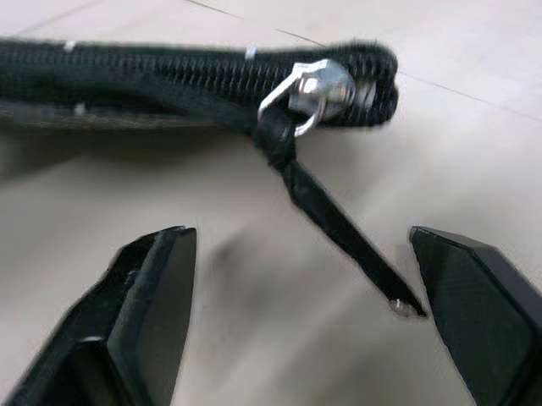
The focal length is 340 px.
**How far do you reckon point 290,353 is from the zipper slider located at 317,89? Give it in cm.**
7.9

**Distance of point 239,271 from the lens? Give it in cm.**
12.0

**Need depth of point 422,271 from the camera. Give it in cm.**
9.1

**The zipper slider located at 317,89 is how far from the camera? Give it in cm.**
8.8

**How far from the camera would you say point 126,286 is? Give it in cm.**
6.2

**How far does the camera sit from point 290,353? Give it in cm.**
10.3

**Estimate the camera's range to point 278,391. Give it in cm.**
9.8

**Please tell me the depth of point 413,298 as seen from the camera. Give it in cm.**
9.0

